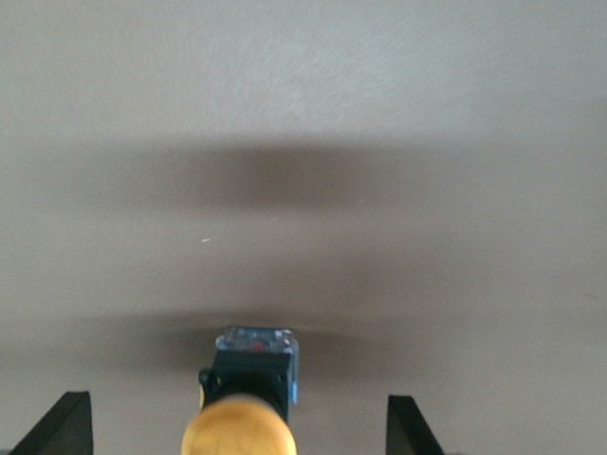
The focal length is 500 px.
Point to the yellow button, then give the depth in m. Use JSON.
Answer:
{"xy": [243, 433], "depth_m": 0.161}

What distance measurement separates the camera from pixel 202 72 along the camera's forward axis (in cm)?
21.2

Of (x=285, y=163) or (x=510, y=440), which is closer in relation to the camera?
(x=285, y=163)

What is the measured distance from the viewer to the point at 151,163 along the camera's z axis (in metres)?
0.220

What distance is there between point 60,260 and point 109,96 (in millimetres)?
80

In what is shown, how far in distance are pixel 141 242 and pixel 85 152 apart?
4.7 centimetres

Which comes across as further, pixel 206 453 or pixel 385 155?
pixel 385 155

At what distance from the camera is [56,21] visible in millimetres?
208

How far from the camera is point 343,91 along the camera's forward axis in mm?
214

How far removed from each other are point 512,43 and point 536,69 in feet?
0.048

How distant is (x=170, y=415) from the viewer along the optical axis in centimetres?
24.5

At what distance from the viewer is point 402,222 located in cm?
22.5

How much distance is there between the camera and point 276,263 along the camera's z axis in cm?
22.9

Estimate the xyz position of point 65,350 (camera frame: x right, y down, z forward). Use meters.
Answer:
(-0.116, 0.060, 0.238)

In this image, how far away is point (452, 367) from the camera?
239 mm

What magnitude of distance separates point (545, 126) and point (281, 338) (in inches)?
5.73

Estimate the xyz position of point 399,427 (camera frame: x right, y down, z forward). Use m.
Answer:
(0.025, 0.052, 0.132)
